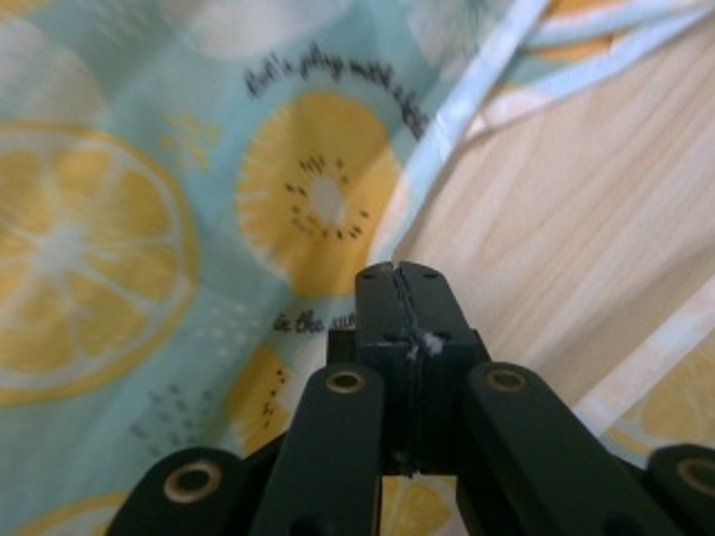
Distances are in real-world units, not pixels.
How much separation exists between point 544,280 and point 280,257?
65 mm

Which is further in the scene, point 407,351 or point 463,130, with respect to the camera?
point 463,130

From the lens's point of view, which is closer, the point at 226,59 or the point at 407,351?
the point at 407,351

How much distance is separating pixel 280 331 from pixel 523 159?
7.6cm

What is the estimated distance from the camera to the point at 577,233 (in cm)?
12.2

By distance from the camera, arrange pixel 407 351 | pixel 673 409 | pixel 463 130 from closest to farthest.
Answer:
pixel 407 351 < pixel 673 409 < pixel 463 130

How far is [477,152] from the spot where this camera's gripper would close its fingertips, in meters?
0.046

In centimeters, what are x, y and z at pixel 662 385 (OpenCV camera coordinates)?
(7.2, 2.8, 11.4)

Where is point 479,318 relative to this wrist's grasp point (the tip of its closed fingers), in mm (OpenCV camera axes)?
(20, 5, 6)

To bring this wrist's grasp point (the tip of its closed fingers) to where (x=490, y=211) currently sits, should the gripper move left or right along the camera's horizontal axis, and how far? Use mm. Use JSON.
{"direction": "right", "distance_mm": 24}

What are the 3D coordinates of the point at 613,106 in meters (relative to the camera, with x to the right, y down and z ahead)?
(0.068, -0.043, 0.127)

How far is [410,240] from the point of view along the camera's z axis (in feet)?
0.408

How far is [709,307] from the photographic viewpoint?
0.116 metres

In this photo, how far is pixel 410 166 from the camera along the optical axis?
5.00 inches

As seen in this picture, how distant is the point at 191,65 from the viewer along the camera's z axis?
0.108 meters

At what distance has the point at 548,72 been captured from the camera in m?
0.130

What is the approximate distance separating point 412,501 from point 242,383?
4.7cm

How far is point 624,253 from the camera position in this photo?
120mm

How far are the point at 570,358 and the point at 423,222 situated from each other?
1.92 inches

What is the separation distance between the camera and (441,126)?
0.420ft

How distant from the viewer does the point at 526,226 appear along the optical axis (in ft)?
0.403

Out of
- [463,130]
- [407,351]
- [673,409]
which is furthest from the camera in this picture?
[463,130]

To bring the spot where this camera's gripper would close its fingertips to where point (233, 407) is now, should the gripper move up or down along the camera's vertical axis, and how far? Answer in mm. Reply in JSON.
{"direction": "down", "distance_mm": 23}

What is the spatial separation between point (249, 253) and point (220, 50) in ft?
0.153

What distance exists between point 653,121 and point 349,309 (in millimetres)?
94

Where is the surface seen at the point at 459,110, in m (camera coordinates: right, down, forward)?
(0.027, -0.042, 0.129)

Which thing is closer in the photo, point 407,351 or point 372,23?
point 407,351
